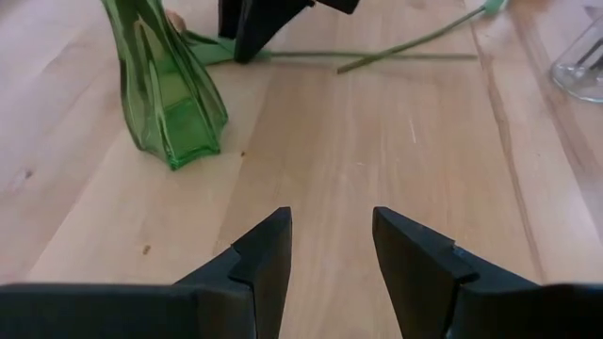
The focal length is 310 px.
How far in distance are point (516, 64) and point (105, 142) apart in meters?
0.362

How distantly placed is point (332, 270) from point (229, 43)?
21.6cm

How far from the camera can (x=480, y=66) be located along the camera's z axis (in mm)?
284

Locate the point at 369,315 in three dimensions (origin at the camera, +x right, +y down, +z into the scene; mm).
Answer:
(35, 75, 159)

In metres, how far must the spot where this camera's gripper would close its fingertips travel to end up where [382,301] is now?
0.080

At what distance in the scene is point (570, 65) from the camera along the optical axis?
0.878ft

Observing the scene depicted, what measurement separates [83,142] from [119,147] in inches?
1.03

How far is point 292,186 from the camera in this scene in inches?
7.85

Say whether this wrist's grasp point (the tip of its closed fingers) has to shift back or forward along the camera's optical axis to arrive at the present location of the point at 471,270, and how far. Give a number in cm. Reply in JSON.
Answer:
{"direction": "back", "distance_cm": 4.8}

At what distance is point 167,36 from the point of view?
0.490ft

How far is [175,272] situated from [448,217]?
166 mm

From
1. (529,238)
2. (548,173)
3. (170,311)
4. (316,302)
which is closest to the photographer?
(170,311)

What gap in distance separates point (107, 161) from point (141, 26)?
0.346ft

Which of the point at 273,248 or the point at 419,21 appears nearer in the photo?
the point at 273,248

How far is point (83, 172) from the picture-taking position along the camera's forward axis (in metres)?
0.199

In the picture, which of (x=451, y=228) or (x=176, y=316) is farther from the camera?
(x=451, y=228)

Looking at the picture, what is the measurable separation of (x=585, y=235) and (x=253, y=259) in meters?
0.222

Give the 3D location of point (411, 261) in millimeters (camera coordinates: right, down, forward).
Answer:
(27, 22, 76)

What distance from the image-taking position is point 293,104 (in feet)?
0.789

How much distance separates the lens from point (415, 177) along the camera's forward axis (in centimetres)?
20.7

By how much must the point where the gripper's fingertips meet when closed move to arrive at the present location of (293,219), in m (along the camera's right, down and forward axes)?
(-0.016, 0.010, 0.078)

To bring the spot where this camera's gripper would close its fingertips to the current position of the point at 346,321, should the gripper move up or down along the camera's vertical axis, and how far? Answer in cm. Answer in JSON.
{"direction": "down", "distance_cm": 5.8}

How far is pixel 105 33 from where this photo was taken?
0.282m

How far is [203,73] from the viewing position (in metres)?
0.182

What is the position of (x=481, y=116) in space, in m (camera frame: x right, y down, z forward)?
(0.143, -0.046, 0.244)

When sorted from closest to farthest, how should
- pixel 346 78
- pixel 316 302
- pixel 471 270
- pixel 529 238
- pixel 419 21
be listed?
1. pixel 471 270
2. pixel 316 302
3. pixel 529 238
4. pixel 346 78
5. pixel 419 21

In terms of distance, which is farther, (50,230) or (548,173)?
(548,173)
